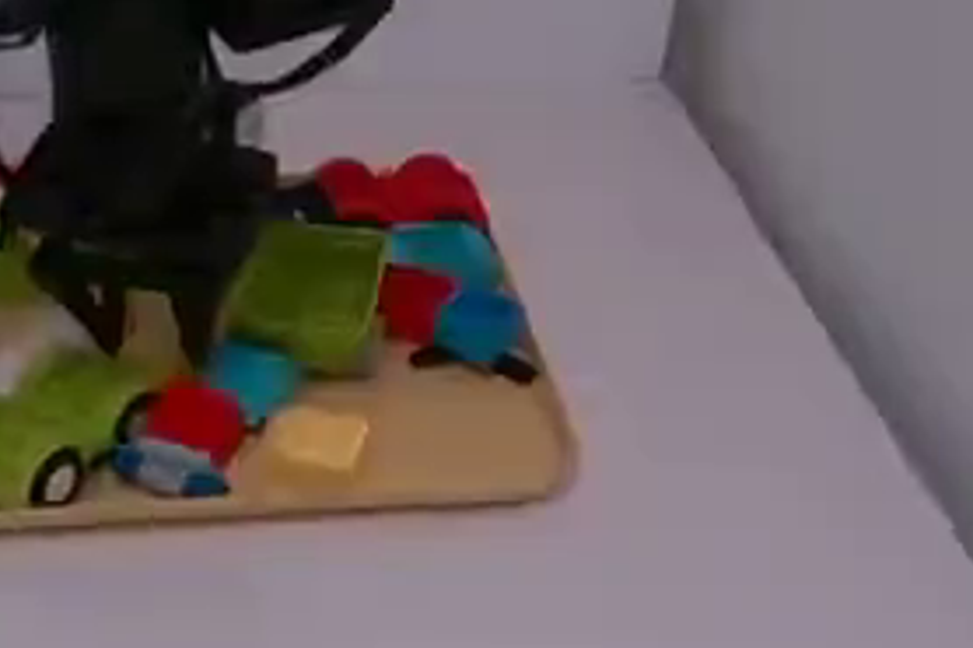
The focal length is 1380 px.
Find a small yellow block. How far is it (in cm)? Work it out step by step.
Location: (309, 436)
Opposite edges: (266, 427), (361, 449)
Apparent span = sqrt((361 - 266)^2 + (449 - 427)^2) = 98 px
Actual span: about 4.2 cm
Distance = focal length * actual span / apparent span = 1380 * 4.2 / 98 = 59.1 cm
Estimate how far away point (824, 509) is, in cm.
59.0
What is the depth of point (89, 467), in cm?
57.9
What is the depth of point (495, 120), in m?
0.866
